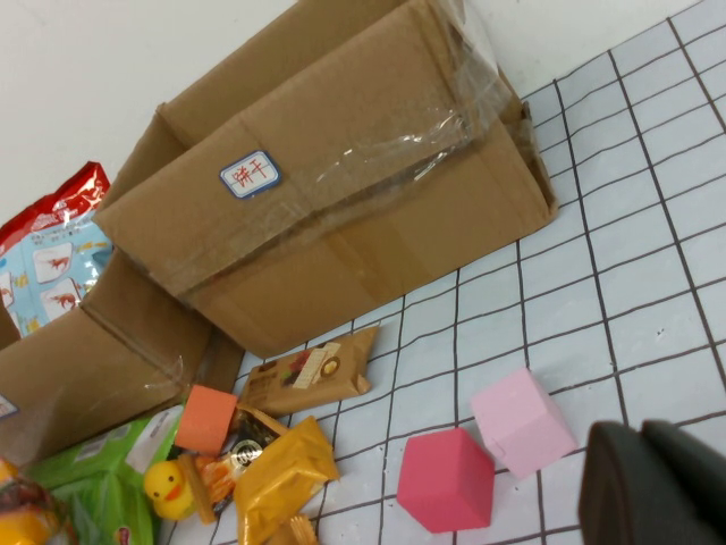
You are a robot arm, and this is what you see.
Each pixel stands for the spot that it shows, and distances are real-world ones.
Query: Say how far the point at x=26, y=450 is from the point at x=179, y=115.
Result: 329 millimetres
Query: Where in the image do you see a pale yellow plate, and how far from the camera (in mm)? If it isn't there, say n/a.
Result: n/a
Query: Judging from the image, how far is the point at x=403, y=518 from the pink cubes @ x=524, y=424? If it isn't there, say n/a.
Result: 98 millimetres
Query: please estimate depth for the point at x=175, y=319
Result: 556 millimetres
